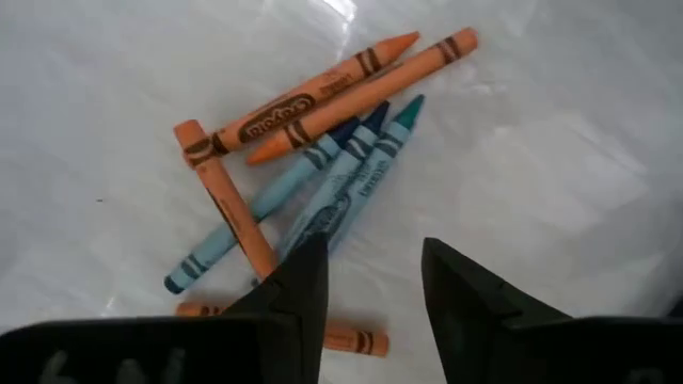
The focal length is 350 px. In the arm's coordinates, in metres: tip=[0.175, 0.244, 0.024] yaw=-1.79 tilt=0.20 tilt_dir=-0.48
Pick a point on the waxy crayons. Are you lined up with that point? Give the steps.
Waxy crayons: at (321, 96)
Where the gripper would land: (366, 227)
Error right in the image: about -0.017 m
Error up in the image: about 0.050 m
Image right, in the arm's axes = (cos(yaw), sin(yaw)) = (cos(-1.79), sin(-1.79)) = (-0.217, -0.976)
Image up, in the arm's axes = (-sin(yaw), cos(yaw)) = (0.976, -0.217)
Move = error right * image right + error up * image up = -0.017 * (-0.217, -0.976) + 0.050 * (0.976, -0.217) = (0.052, 0.006) m
Target = tip + move = (0.175, 0.244) + (0.052, 0.006) = (0.227, 0.250) m
Length of the move = sqrt(0.052^2 + 0.006^2) = 0.052 m
Lined up (within 0.02 m)? 0.052 >= 0.02, so no
